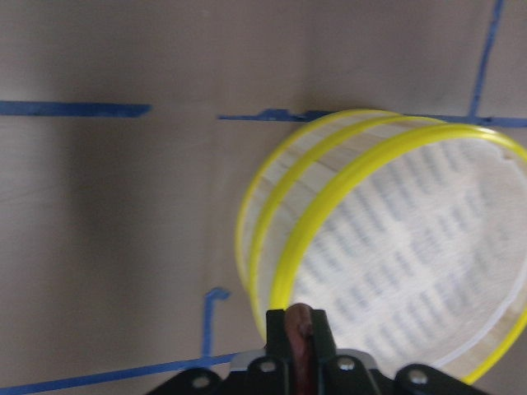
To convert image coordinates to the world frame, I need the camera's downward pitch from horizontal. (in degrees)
66°.
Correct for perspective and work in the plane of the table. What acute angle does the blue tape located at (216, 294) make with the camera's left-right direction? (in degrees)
72°.
